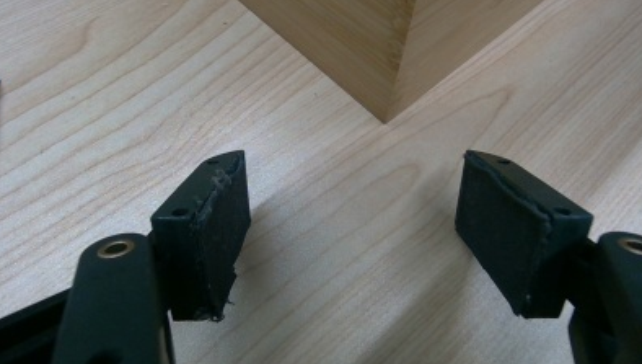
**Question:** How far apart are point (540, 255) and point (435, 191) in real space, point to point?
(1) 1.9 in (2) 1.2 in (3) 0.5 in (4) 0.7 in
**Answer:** 1

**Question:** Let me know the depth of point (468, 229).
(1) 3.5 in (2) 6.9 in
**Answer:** 1

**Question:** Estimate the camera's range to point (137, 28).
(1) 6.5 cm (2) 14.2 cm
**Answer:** 2

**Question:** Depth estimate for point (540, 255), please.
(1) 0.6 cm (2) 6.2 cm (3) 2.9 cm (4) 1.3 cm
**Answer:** 2

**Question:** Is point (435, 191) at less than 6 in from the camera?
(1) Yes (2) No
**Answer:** 1

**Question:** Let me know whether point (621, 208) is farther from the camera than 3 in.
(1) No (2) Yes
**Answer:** 2

